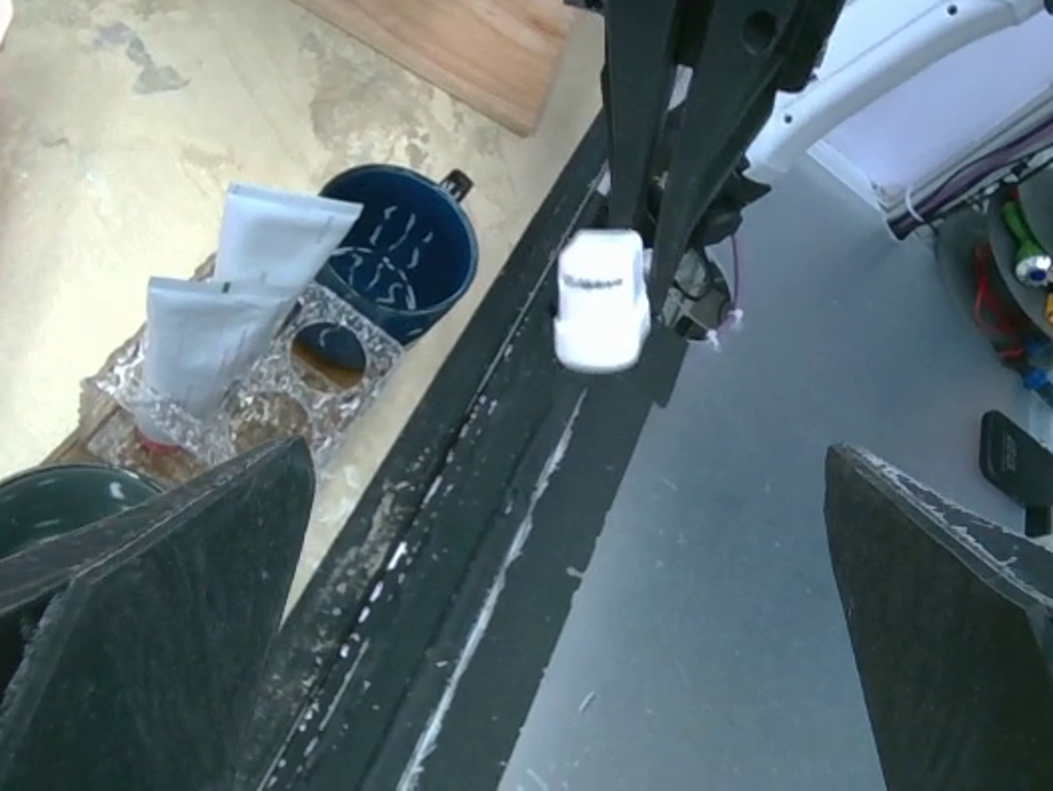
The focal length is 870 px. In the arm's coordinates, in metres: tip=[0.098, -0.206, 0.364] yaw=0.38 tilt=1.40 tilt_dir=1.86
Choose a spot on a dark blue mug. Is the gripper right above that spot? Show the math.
Dark blue mug: pixel (399, 269)
Spot straight below the gripper: (212, 693)
Gap right in the picture ≈ 0.046 m
Gap up in the picture ≈ 0.235 m
Picture right, in the arm's axes = (cos(yaw), sin(yaw)) = (cos(0.38), sin(0.38)) = (0.929, 0.371)
Picture up, in the arm's axes = (-sin(yaw), cos(yaw)) = (-0.371, 0.929)
Move = gap right * picture right + gap up * picture up = 0.046 * (0.929, 0.371) + 0.235 * (-0.371, 0.929) = (-0.044, 0.235) m
Target = tip + move = (0.098, -0.206) + (-0.044, 0.235) = (0.054, 0.029) m
Length of the move = sqrt((-0.044)^2 + 0.235^2) = 0.239 m
Lined up (within 0.02 m)? 0.239 >= 0.02, so no
